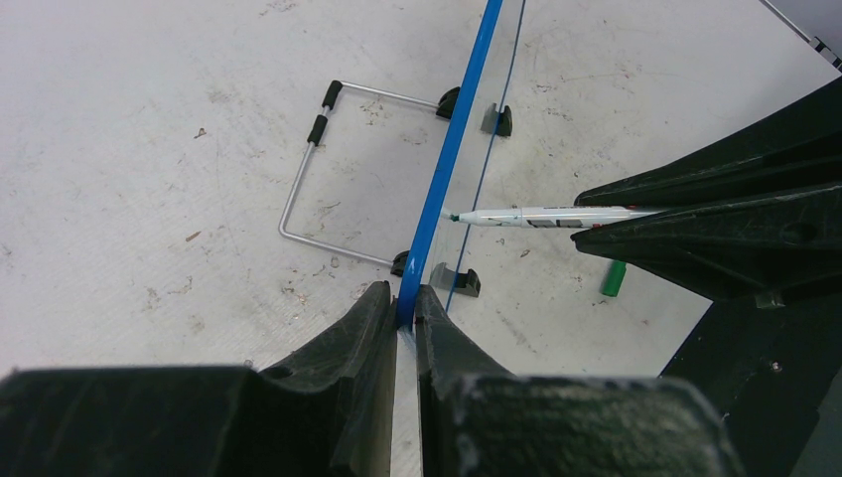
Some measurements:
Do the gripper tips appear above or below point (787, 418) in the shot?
above
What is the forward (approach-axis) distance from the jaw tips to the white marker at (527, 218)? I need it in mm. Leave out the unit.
54
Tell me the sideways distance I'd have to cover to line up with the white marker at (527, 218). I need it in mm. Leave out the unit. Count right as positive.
55
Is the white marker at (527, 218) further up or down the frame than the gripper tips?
up
